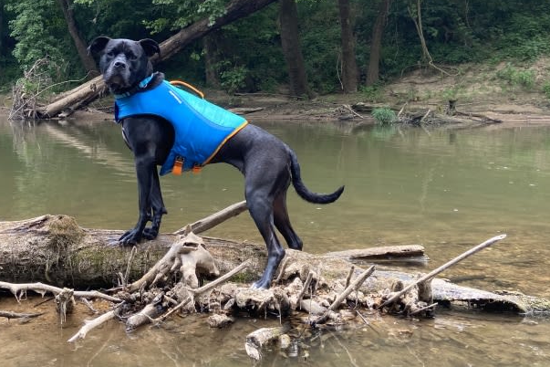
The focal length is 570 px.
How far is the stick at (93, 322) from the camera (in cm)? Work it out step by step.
Endpoints: (67, 341), (124, 304)
True size ≈ 40.8 cm
Size in pixels = sqrt((124 - 67)^2 + (341 - 304)^2) = 68 px
Distance from the camera = focal length * true size / size in pixels = 570 * 40.8 / 68 = 342.0 cm
